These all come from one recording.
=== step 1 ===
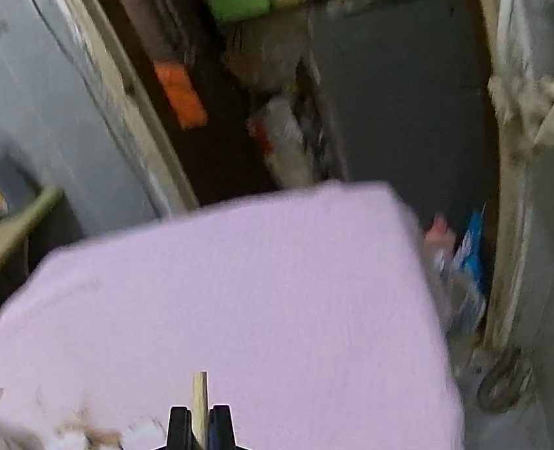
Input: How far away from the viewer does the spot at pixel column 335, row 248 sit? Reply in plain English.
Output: About 36.2 cm from the camera.
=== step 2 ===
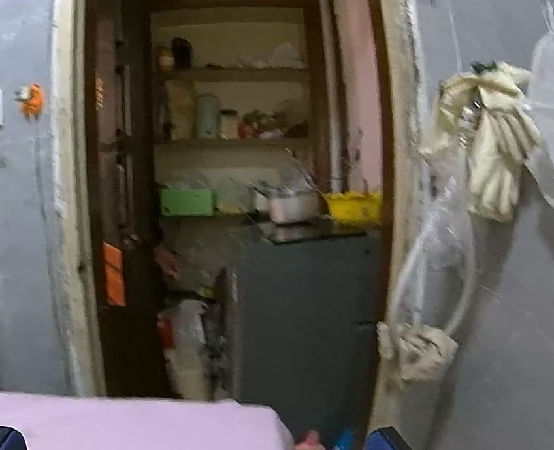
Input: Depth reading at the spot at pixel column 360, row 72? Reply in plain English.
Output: Depth: 160.1 cm.
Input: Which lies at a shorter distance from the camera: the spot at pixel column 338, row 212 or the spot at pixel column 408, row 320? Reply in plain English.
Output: The spot at pixel column 408, row 320 is closer.
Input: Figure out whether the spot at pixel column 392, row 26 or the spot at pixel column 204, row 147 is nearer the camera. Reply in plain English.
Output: The spot at pixel column 392, row 26, by the look of it.
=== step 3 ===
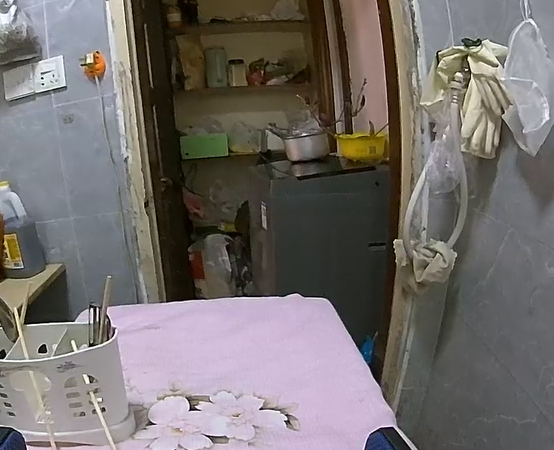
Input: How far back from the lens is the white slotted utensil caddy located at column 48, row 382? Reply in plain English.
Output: I'd estimate 33.0 cm.
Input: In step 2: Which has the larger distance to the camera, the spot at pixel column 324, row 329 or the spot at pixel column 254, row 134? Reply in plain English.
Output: That would be the spot at pixel column 254, row 134.
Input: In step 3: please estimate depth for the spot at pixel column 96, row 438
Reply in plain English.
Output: Maybe 36.1 cm.
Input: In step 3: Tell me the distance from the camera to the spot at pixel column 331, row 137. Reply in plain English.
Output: 169.5 cm from the camera.
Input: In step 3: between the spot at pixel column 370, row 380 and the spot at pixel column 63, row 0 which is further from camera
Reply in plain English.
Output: The more distant is the spot at pixel column 63, row 0.
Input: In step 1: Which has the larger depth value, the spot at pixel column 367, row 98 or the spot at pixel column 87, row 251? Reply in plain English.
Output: The spot at pixel column 367, row 98 lies farther out.
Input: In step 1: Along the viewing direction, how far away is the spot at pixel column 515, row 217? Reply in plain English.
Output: Roughly 76.6 cm.
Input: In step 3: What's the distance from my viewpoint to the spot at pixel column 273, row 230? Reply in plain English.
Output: It's roughly 139.0 cm from the lens.
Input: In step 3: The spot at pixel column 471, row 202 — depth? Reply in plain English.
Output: Depth: 95.2 cm.
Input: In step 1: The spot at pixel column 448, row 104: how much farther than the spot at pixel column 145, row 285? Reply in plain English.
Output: Something like 63.9 cm.
